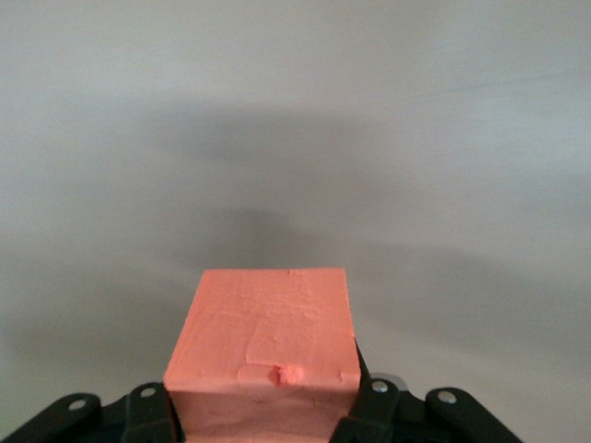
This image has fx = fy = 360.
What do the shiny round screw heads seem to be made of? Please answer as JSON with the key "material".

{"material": "metal"}

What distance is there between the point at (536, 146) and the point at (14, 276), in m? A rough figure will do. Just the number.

0.48

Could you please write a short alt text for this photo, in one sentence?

A coral-orange block sits between the black jaws of a gripper, against a plain grey background.

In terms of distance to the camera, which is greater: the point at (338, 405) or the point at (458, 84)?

point at (458, 84)

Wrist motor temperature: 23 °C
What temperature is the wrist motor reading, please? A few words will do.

23 °C

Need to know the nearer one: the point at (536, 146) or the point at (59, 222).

point at (536, 146)

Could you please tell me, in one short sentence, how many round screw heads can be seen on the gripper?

Four round screw heads can be seen on the gripper.

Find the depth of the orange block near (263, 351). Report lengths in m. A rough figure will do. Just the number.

0.12

